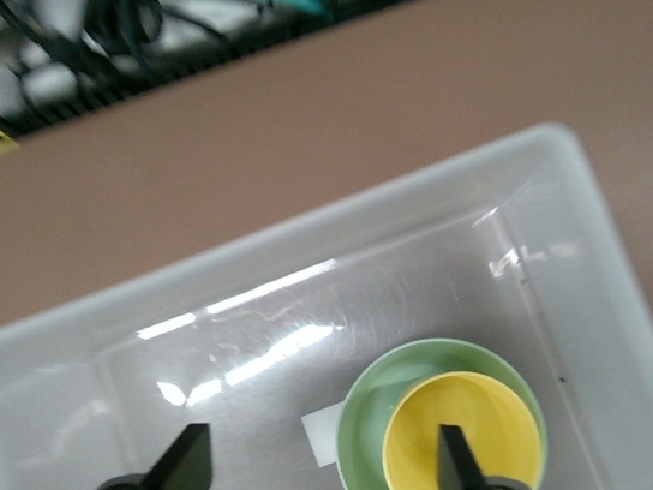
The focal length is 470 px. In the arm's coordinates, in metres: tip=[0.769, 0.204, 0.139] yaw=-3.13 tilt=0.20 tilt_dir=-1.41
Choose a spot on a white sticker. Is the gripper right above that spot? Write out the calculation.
White sticker: at (323, 434)
Where the gripper would land: (341, 410)
Offset right in the picture ≈ -0.015 m
Offset up in the picture ≈ -0.022 m
Picture right, in the arm's axes = (cos(yaw), sin(yaw)) = (cos(-3.13), sin(-3.13)) = (-1.000, -0.012)
Picture up, in the arm's axes = (-sin(yaw), cos(yaw)) = (0.012, -1.000)
Move = offset right · picture right + offset up · picture up = -0.015 · (-1.000, -0.012) + (-0.022) · (0.012, -1.000) = (0.015, 0.022) m
Goal = tip + move = (0.769, 0.204) + (0.015, 0.022) = (0.784, 0.226) m
Length of the move = √(0.015² + 0.022²) = 0.027 m
Lined up (within 0.02 m)? 0.027 ≥ 0.02, so no
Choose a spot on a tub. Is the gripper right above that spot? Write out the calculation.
Tub: at (37, 388)
Where the gripper would land: (341, 410)
Offset right in the picture ≈ -0.176 m
Offset up in the picture ≈ 0.016 m
Picture right, in the arm's axes = (cos(yaw), sin(yaw)) = (cos(-3.13), sin(-3.13)) = (-1.000, -0.012)
Picture up, in the arm's axes = (-sin(yaw), cos(yaw)) = (0.012, -1.000)
Move = offset right · picture right + offset up · picture up = -0.176 · (-1.000, -0.012) + 0.016 · (0.012, -1.000) = (0.176, -0.014) m
Goal = tip + move = (0.769, 0.204) + (0.176, -0.014) = (0.945, 0.190) m
Length of the move = √(0.176² + (-0.014)²) = 0.177 m
Lined up (within 0.02 m)? 0.177 ≥ 0.02, so no
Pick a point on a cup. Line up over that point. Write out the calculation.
Cup: at (493, 411)
Where the gripper would land: (341, 410)
Offset right in the picture ≈ 0.083 m
Offset up in the picture ≈ 0.002 m
Picture right, in the arm's axes = (cos(yaw), sin(yaw)) = (cos(-3.13), sin(-3.13)) = (-1.000, -0.012)
Picture up, in the arm's axes = (-sin(yaw), cos(yaw)) = (0.012, -1.000)
Move = offset right · picture right + offset up · picture up = 0.083 · (-1.000, -0.012) + 0.002 · (0.012, -1.000) = (-0.083, -0.003) m
Goal = tip + move = (0.769, 0.204) + (-0.083, -0.003) = (0.686, 0.201) m
Length of the move = √((-0.083)² + (-0.003)²) = 0.083 m
Lined up before moving (within 0.02 m)? 0.083 ≥ 0.02, so no
